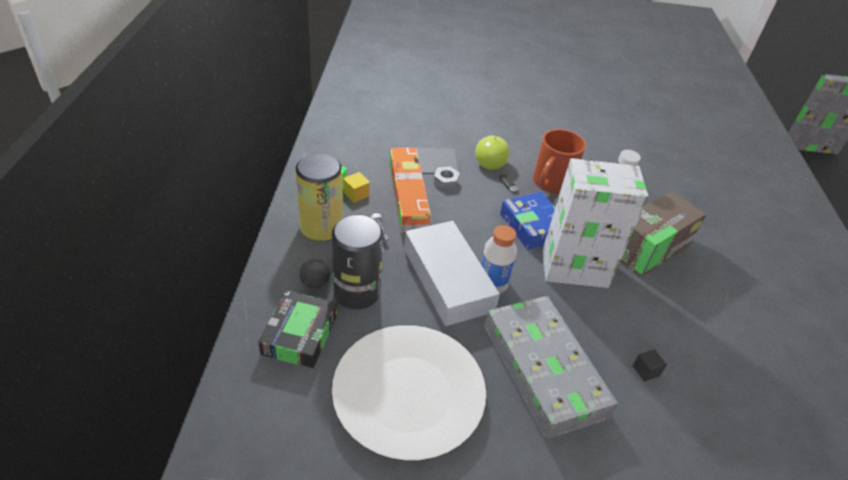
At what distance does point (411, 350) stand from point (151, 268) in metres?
0.459

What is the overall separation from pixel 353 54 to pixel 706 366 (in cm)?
95.6

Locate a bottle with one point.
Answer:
(500,257)

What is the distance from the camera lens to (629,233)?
0.843m

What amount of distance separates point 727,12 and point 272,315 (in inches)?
65.35

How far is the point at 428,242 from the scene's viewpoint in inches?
35.55

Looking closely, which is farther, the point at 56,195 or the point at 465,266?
the point at 465,266

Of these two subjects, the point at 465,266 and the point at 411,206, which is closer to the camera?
the point at 465,266

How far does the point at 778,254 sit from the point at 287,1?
1.277 meters

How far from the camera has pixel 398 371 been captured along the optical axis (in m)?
0.783

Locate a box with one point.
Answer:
(549, 367)

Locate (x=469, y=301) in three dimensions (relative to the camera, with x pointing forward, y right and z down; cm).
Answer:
(82.8, 6.1, 8.3)

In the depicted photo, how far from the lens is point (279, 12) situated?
153.5cm

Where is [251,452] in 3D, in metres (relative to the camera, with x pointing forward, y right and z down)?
(0.695, -0.195, 0.240)

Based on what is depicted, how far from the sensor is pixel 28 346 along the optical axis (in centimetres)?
68.5

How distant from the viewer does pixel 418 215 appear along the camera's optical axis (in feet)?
3.113

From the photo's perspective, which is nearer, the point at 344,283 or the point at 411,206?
the point at 344,283

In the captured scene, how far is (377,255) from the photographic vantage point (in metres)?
0.795

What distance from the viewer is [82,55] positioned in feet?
5.611
